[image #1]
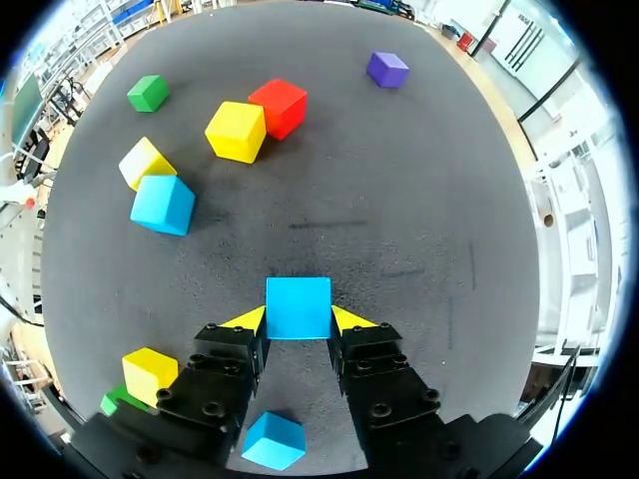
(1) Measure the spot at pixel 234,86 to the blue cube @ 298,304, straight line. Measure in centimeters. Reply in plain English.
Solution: The actual distance between the spot at pixel 234,86 and the blue cube @ 298,304 is close to 19.3 cm.
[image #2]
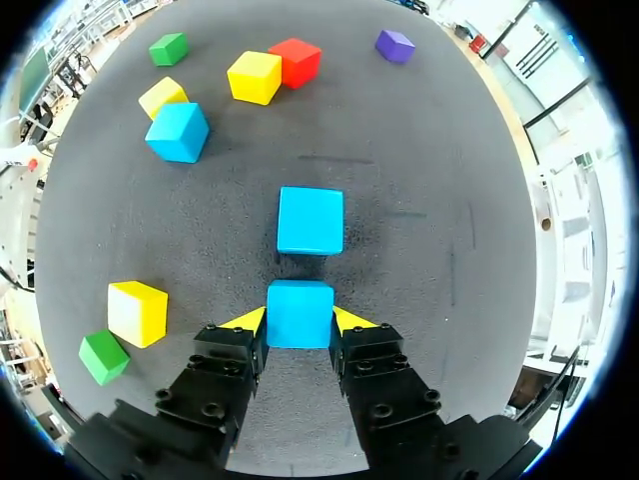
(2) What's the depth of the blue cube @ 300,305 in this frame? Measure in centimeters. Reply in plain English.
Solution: The range from the camera to the blue cube @ 300,305 is 8.8 cm.
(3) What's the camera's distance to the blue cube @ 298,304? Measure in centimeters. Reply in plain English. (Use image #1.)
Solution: In camera coordinates, the blue cube @ 298,304 has a depth of 9.0 cm.
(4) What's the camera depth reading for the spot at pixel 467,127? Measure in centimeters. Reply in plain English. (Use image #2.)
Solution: The depth of the spot at pixel 467,127 is 16.1 cm.
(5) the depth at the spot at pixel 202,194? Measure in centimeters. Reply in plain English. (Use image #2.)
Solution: The image puts the spot at pixel 202,194 at a depth of 12.2 cm.
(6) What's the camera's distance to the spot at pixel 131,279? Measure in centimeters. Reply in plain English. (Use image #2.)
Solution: Along the camera's viewing axis, the spot at pixel 131,279 is 10.7 cm out.
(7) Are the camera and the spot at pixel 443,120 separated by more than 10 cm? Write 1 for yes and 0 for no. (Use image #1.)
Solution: 1
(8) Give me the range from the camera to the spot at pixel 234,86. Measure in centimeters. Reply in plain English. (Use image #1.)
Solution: The distance between the lens and the spot at pixel 234,86 is 15.7 cm.
